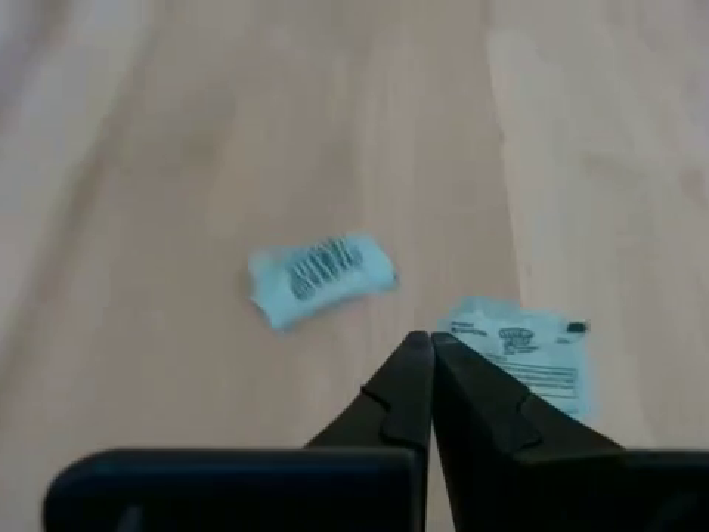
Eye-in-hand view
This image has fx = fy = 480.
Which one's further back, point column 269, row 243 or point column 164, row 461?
Point column 269, row 243.

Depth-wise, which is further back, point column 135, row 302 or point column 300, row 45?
Point column 300, row 45.

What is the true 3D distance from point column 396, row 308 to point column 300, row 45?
16.6 centimetres.

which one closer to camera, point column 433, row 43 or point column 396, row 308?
Point column 396, row 308.

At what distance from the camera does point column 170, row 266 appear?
19.3 centimetres.

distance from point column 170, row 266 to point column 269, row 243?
4.0 centimetres.

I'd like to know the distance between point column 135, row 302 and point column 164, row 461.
16.4 centimetres.

